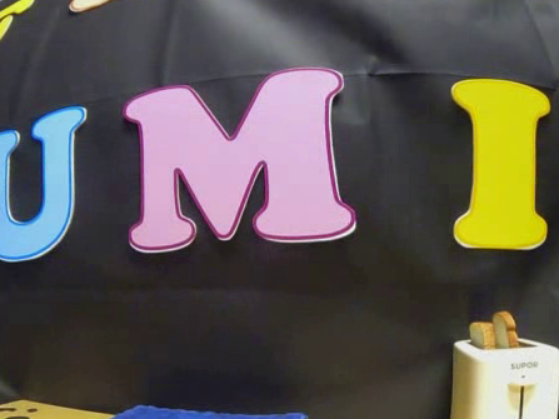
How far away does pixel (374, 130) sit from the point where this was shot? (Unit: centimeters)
64.0
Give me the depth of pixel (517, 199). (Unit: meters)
0.557
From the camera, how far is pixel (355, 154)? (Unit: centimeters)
64.1
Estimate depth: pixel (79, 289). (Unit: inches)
28.5
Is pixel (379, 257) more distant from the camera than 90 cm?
Nope.
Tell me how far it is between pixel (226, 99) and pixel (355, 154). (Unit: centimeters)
25.8
